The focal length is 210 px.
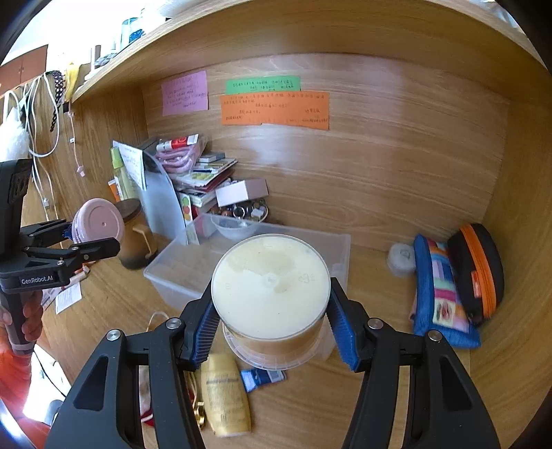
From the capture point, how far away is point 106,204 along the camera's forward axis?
17.2 centimetres

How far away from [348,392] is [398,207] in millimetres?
295

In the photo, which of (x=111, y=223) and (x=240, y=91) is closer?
(x=111, y=223)

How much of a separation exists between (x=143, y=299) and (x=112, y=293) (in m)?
0.078

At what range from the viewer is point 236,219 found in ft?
1.141

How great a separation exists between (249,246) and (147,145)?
0.462 metres

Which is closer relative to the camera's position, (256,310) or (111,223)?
(256,310)

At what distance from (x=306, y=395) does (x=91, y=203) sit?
1.013ft

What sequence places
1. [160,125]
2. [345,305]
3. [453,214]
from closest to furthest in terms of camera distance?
[345,305]
[453,214]
[160,125]

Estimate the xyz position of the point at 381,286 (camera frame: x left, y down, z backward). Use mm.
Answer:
(-179, 93, -310)

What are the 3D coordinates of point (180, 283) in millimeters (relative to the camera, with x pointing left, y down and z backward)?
(154, 89, -327)

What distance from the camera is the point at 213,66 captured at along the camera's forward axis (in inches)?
12.10

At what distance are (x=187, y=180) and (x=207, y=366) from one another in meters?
0.291

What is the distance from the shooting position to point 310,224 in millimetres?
417

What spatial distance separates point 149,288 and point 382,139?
1.490 feet

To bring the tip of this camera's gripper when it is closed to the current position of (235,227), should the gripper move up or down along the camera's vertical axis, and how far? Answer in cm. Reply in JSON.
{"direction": "up", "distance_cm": 4.1}

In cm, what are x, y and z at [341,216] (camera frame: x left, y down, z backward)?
(-12.8, -2.5, -38.1)

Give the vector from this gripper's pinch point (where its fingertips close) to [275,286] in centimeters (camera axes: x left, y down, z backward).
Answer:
(0.0, -1.0, 2.9)

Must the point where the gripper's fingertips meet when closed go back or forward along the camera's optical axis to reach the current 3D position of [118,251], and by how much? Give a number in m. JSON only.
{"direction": "forward", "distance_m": 0.038}

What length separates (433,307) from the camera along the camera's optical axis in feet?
0.657

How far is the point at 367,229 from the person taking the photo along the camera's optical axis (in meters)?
0.370

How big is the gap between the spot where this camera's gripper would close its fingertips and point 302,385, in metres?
0.162

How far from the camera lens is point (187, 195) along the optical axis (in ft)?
1.177

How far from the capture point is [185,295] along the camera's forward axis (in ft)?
0.771

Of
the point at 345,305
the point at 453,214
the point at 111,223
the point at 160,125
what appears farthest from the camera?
the point at 160,125

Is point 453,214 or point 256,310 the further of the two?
point 453,214

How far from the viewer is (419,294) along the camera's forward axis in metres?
0.235
